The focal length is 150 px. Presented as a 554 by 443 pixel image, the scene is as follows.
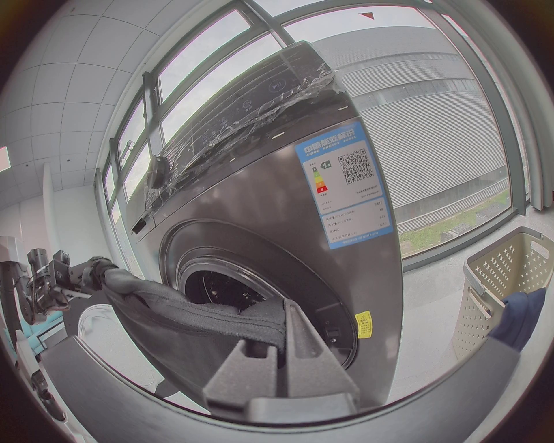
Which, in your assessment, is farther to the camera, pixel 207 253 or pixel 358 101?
pixel 358 101

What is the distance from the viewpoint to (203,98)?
98.8 cm

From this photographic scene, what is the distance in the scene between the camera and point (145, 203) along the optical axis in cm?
25.0

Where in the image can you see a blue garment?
[518, 317]

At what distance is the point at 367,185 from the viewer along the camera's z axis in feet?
0.406

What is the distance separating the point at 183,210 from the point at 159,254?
178mm

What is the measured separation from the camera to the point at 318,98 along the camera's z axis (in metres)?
0.114

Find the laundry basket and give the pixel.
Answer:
(491,289)

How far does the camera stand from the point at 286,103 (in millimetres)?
120

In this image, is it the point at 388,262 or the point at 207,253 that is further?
the point at 207,253

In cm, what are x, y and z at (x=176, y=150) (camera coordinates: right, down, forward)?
(-15.4, -10.9, 19.1)

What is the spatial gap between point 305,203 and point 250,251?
100mm

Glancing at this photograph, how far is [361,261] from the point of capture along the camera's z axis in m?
0.141

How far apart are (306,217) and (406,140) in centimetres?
101.4

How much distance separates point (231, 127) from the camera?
0.476ft

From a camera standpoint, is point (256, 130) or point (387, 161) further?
point (387, 161)

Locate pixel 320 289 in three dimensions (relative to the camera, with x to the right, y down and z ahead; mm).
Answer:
(53, 83, 170)

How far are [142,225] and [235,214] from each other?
29.4 cm

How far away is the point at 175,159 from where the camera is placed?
19.2 cm
